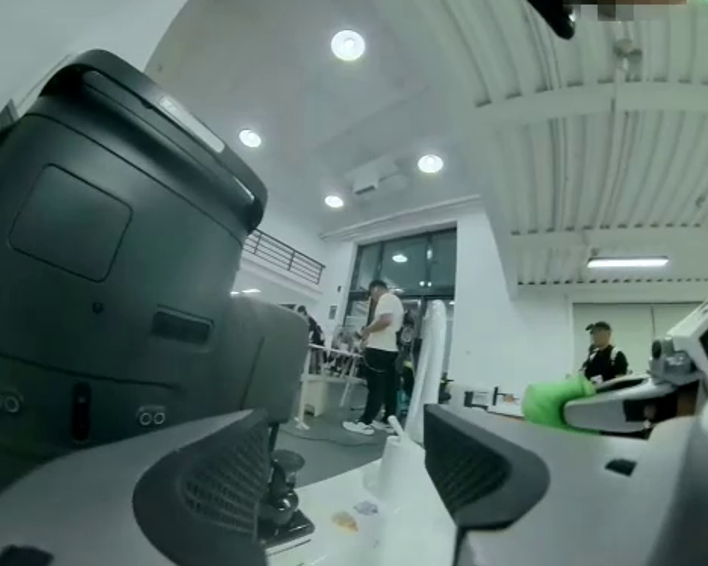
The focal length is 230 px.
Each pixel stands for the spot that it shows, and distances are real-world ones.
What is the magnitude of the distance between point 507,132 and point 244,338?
7.433ft

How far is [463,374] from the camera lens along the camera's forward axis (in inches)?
157.27

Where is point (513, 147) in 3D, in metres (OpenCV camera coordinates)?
(1.360, -1.182, 1.595)

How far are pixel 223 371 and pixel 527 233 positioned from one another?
341.0 centimetres

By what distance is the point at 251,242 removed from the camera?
5.379 meters

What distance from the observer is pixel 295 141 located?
4.460 metres

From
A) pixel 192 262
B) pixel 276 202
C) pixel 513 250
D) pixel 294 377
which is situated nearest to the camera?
pixel 192 262

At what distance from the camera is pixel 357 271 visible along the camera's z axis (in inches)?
263.28

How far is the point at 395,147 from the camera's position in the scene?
429.1 centimetres

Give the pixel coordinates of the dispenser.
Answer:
(283, 500)

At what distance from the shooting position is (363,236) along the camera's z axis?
6.468m

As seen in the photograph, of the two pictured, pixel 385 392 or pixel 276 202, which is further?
pixel 276 202

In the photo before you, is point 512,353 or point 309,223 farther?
point 309,223

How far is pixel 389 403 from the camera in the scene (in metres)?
2.152

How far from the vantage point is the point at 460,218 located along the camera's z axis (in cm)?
510.0

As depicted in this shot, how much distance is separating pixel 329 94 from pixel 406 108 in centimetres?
135.8

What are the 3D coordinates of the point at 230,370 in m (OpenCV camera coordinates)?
(-0.366, 0.254, 0.594)

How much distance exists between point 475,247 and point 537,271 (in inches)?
60.43
